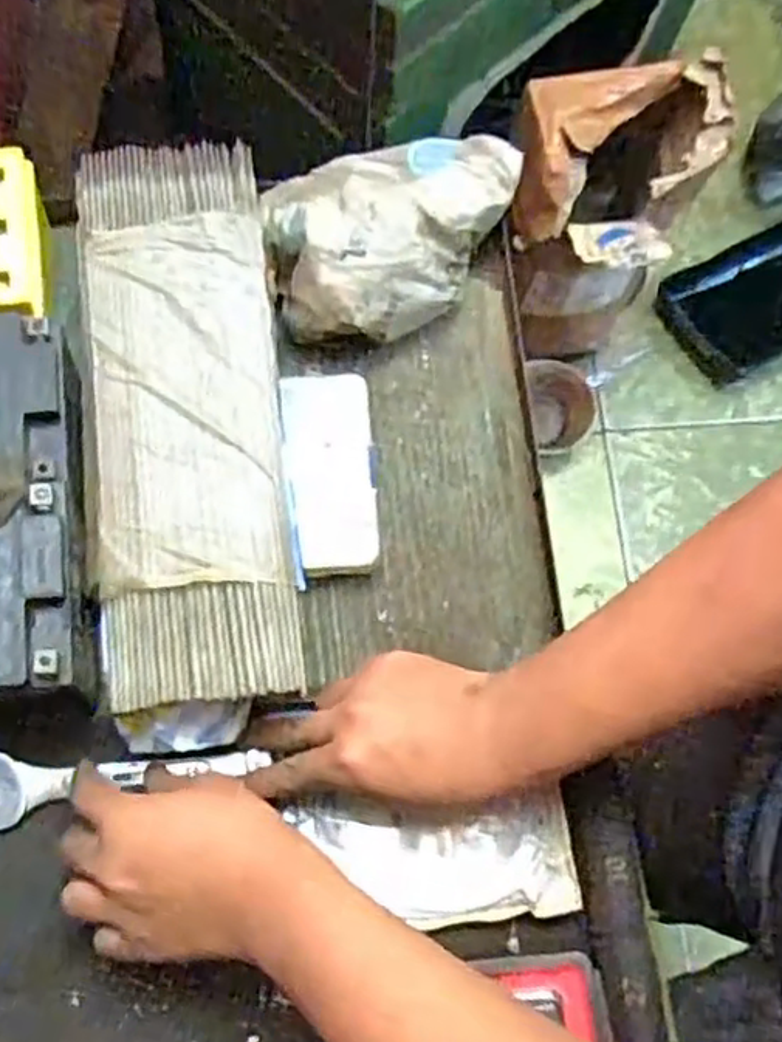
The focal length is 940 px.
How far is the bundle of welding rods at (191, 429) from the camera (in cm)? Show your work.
Endpoints: (153, 148), (205, 704)
Actual size ~ 31.8 cm
Apparent size = sqrt((205 - 153)**2 + (704 - 148)**2) = 558 px
Depth = focal length * actual size / apparent size = 940 * 31.8 / 558 = 53.6 cm
